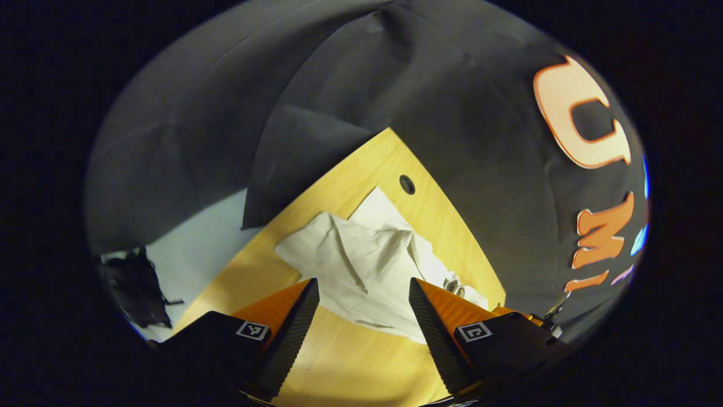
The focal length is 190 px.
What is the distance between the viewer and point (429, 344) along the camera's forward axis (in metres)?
0.07

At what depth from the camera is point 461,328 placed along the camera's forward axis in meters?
0.06

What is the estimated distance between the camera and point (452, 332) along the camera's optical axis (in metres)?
0.06

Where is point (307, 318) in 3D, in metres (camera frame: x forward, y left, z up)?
(0.101, 0.037, -0.088)

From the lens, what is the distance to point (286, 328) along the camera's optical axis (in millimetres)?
69

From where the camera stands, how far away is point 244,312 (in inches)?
3.01

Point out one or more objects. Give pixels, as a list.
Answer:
- cloth (365, 262)

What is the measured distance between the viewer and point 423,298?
0.11 metres

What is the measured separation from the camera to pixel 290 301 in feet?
0.33

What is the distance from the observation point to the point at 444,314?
8.3 cm

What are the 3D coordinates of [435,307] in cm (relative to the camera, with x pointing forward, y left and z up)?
(9.3, -4.5, -7.2)
